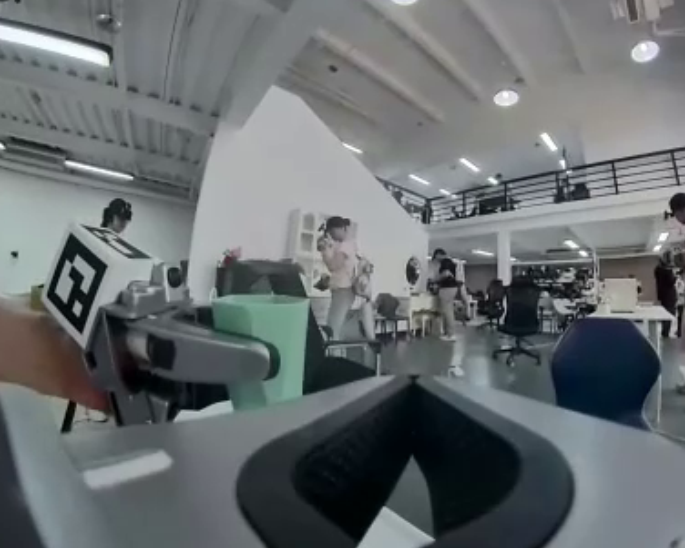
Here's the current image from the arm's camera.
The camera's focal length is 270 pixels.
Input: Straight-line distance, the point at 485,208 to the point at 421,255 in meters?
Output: 2.50 metres.
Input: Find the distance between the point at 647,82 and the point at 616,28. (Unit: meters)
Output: 1.43 metres.
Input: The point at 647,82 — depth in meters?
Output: 2.52 metres.
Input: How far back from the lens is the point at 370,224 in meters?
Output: 4.61 metres.
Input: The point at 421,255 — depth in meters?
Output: 5.50 metres.
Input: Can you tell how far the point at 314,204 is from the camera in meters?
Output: 3.98 metres.
